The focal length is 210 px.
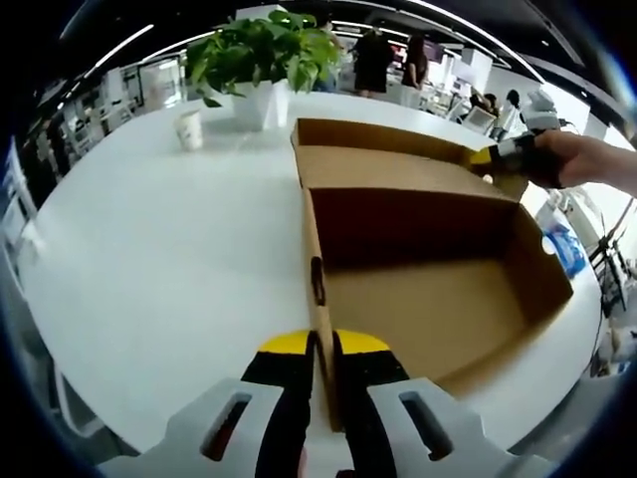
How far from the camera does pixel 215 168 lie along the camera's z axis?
1.073 ft

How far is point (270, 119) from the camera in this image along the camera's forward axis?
42.9 cm

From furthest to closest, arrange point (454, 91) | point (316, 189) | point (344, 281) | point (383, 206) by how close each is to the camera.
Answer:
point (454, 91)
point (344, 281)
point (383, 206)
point (316, 189)

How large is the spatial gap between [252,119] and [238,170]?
193 mm

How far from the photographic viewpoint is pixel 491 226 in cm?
21.7

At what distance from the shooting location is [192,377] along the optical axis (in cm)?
12.6

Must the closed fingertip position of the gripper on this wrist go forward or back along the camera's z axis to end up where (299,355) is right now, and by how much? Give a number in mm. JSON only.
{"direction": "back", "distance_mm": 42}

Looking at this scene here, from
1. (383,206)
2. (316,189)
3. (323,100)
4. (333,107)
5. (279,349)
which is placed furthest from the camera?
(323,100)

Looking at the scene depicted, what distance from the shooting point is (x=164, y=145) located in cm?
40.7

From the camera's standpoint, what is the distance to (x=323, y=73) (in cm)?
40.0

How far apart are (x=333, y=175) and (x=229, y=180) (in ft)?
0.69

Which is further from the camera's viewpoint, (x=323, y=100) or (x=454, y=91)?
(x=454, y=91)

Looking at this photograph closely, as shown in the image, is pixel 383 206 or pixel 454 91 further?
pixel 454 91

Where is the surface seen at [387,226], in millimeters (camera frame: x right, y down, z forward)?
(58, -11, 192)

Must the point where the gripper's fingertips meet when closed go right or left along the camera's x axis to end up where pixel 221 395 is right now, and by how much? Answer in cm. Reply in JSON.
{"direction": "left", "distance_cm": 3.3}

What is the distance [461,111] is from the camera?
6.729ft

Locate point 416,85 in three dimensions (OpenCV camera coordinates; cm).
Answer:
(116.7, -196.3, 200.3)

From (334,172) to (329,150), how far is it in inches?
3.40

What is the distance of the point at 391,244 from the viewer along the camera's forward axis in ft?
0.69

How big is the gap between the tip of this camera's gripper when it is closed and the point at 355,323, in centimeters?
6.0

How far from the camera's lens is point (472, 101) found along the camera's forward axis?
1.80m

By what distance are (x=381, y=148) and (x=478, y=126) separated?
2.85m

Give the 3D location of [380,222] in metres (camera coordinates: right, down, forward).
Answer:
(0.050, -0.014, 0.188)

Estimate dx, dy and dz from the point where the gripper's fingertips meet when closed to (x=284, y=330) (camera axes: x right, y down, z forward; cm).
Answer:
(-3.4, 3.0, 4.6)

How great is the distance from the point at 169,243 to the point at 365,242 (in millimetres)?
238

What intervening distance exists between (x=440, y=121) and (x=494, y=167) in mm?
738

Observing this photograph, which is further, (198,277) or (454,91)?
(454,91)
